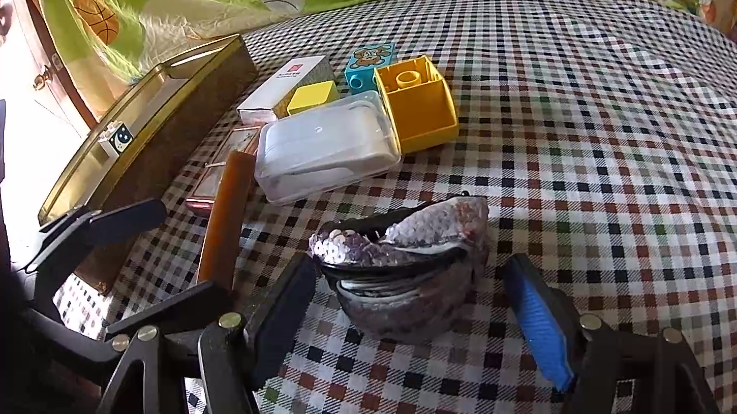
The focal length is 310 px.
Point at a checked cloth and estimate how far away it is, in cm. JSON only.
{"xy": [634, 180], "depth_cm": 13.7}
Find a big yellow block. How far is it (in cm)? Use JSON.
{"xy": [418, 106], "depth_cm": 15.2}
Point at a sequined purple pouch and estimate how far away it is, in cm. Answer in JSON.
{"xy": [405, 272], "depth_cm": 9.5}
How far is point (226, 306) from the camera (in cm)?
10.0
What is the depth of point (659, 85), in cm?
18.7
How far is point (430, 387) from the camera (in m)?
0.093
